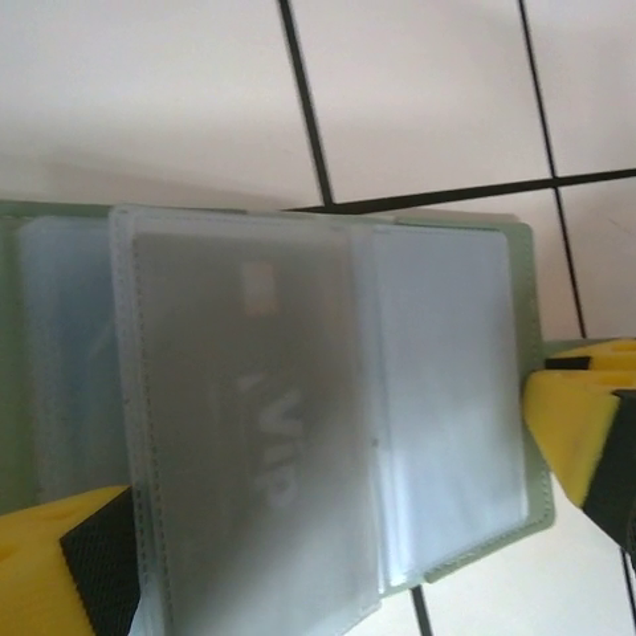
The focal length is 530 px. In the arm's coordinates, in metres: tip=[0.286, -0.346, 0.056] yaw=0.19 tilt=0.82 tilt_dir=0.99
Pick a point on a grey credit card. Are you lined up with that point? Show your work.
Grey credit card: at (248, 437)
Where the gripper would land, going straight down: (303, 479)
Offset right in the image ~ -0.014 m
Offset up in the image ~ 0.011 m
Image right, in the arm's axes = (cos(yaw), sin(yaw)) = (cos(0.19), sin(0.19)) = (0.982, 0.189)
Image up, in the arm's axes = (-sin(yaw), cos(yaw)) = (-0.189, 0.982)
Move = offset right * image right + offset up * image up = -0.014 * (0.982, 0.189) + 0.011 * (-0.189, 0.982) = (-0.016, 0.008) m
New position = tip + move = (0.286, -0.346) + (-0.016, 0.008) = (0.270, -0.338) m
Length of the move = sqrt((-0.016)**2 + 0.008**2) = 0.018 m
Lined up (within 0.02 m)? 0.018 < 0.02, so yes
